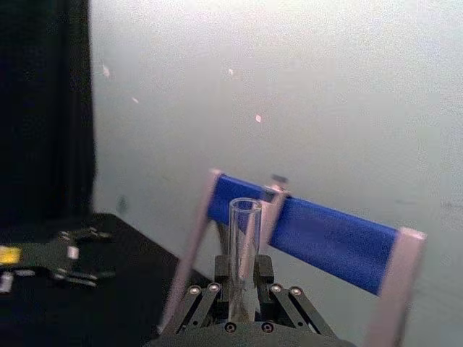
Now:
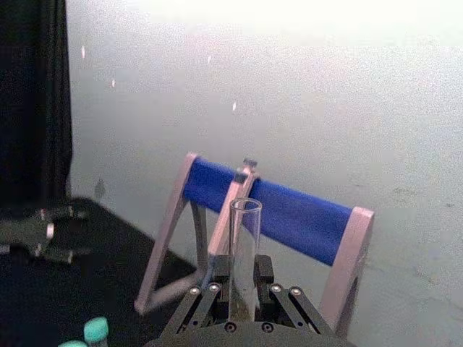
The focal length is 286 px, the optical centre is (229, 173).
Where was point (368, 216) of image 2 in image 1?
[418, 238]
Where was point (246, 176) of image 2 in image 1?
[275, 194]
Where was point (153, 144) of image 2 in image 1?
[176, 161]
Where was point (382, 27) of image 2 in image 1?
[421, 27]
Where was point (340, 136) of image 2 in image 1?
[376, 147]
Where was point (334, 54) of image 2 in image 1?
[367, 60]
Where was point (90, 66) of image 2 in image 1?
[115, 86]
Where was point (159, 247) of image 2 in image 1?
[184, 266]
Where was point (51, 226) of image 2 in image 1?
[73, 248]
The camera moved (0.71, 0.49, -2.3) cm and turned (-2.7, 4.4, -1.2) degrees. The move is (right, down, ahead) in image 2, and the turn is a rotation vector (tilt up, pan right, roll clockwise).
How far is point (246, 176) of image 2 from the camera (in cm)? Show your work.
Match in image 1: (275, 194)
Lens distortion: small
With the camera's turn undone = (275, 194) rotated by (2.7, -4.4, 1.2) degrees = (252, 181)
Disparity in x = 252 - 246 = 6 px, too small to triangulate
Depth by eye ≈ 37.4 cm
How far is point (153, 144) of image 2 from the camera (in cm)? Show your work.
Match in image 1: (176, 161)
Lens distortion: small
With the camera's turn undone = (176, 161) rotated by (2.7, -4.4, 1.2) degrees = (153, 146)
Disparity in y = 146 - 144 = 2 px, too small to triangulate
Depth by eye ≈ 70.7 cm
